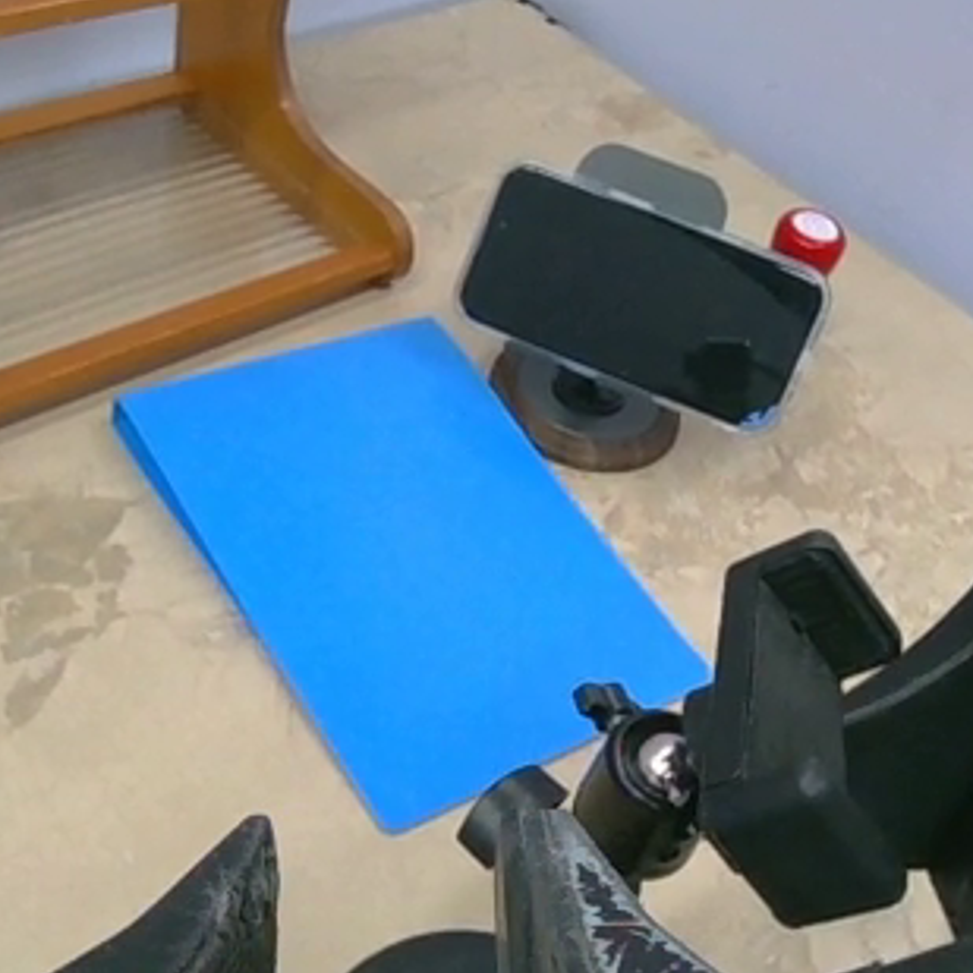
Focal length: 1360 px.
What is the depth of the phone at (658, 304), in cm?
57.6
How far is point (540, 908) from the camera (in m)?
0.115
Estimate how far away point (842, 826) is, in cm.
23.0
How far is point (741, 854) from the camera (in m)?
0.237
